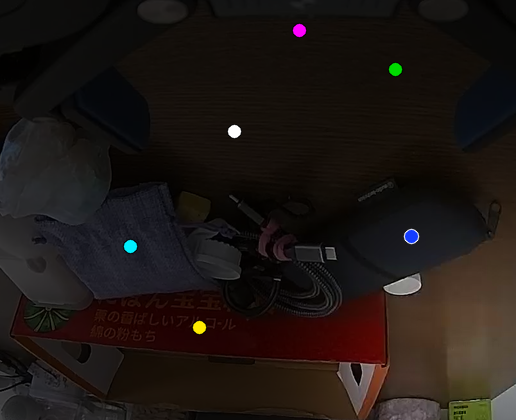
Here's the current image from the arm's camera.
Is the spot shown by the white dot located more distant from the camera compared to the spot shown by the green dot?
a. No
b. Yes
b
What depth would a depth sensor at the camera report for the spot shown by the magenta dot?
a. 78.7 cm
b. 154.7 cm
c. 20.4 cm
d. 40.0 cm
c
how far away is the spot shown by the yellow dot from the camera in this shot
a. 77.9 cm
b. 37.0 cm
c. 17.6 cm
b
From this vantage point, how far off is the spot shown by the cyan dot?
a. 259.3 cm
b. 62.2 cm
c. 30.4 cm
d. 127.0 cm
c
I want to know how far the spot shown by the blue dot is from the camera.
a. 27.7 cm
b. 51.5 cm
a
